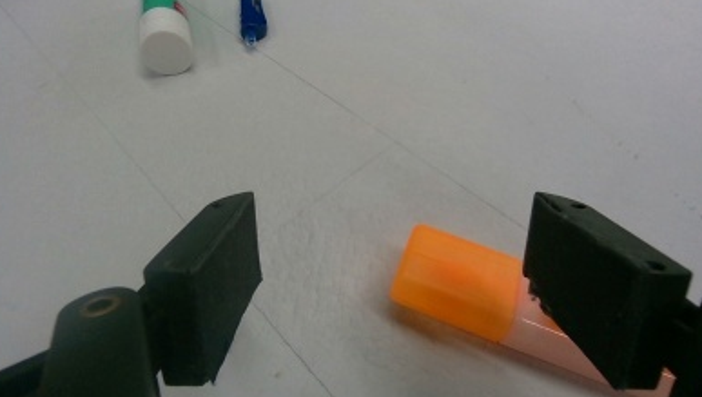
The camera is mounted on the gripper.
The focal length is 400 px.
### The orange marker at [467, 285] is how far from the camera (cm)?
Approx. 11.8 cm

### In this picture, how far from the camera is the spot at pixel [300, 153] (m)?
Approx. 0.179 m

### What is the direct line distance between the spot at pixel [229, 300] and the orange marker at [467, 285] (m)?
Approx. 0.072 m

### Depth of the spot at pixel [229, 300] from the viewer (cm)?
Approx. 7.8 cm

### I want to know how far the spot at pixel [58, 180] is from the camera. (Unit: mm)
Approx. 170 mm

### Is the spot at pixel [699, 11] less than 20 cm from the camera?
Nope

